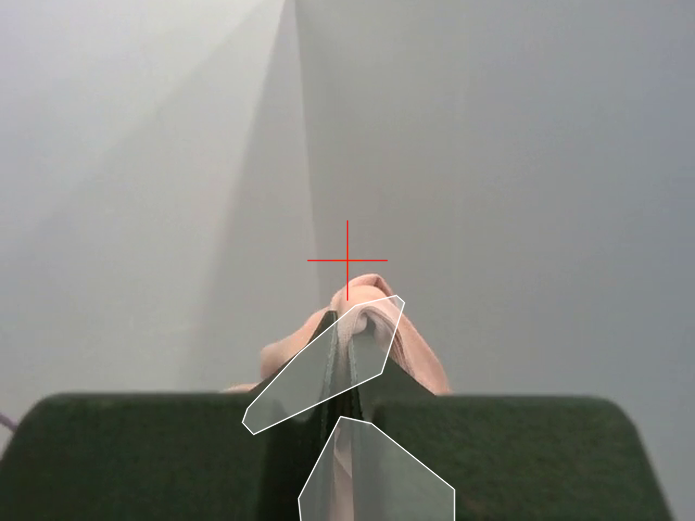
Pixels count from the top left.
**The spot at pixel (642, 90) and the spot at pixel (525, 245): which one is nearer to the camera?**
the spot at pixel (642, 90)

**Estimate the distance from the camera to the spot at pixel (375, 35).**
about 70.9 cm

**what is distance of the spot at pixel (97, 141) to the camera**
about 66.7 cm

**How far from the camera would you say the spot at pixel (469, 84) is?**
about 60.3 cm

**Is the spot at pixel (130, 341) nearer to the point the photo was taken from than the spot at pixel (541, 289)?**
nope

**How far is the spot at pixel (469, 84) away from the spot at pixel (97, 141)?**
about 57.6 cm

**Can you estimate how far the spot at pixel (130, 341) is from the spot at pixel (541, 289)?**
about 69.8 cm

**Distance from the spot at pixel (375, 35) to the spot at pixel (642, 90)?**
about 42.2 cm

